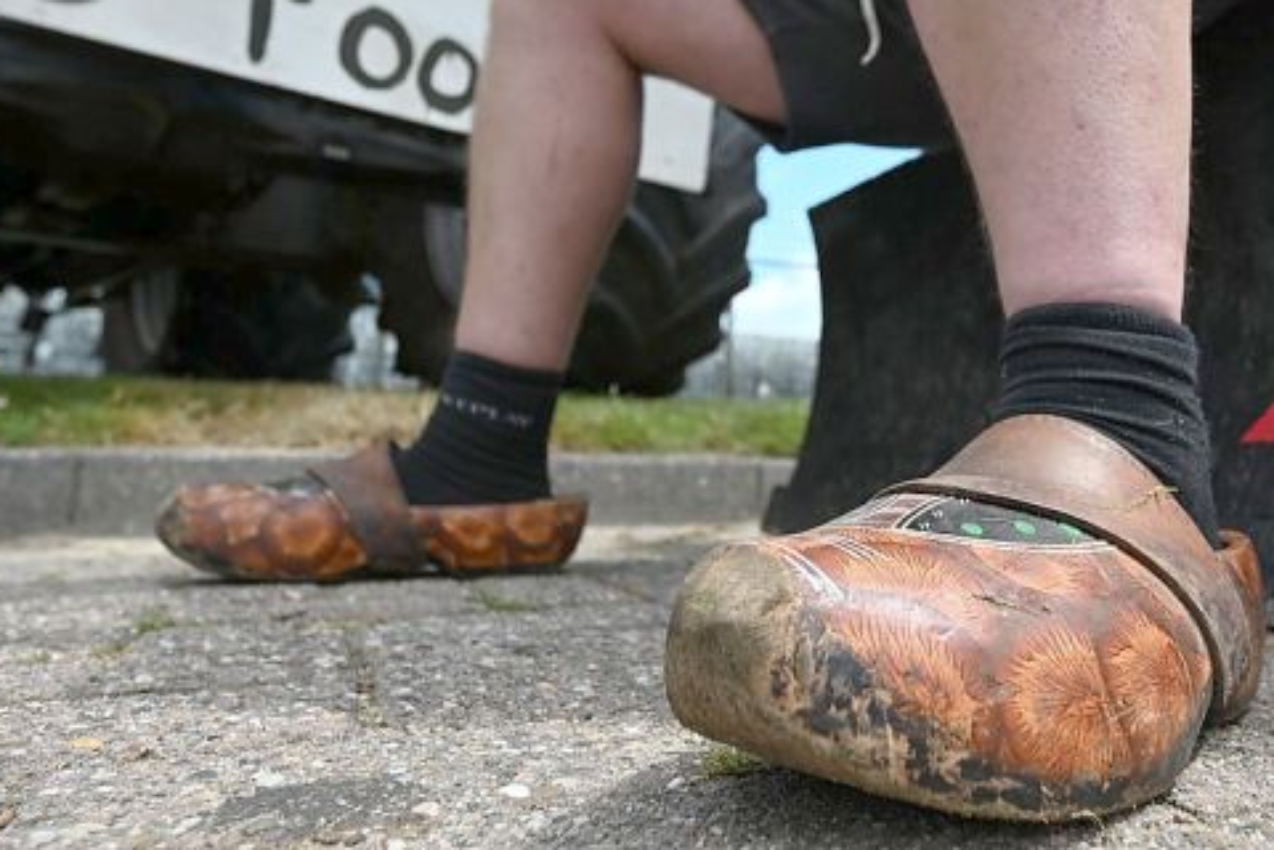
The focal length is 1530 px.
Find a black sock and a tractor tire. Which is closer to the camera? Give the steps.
Black sock: pixel (1116, 389), depth ≈ 66.9 cm
Tractor tire: pixel (630, 285), depth ≈ 241.7 cm
Comparison: 66.9 < 241.7
Closer: black sock
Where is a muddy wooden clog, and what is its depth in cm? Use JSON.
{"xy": [983, 636], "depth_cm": 54.9}
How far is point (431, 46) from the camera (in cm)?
219.2
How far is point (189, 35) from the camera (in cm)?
194.7
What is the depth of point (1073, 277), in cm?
68.4
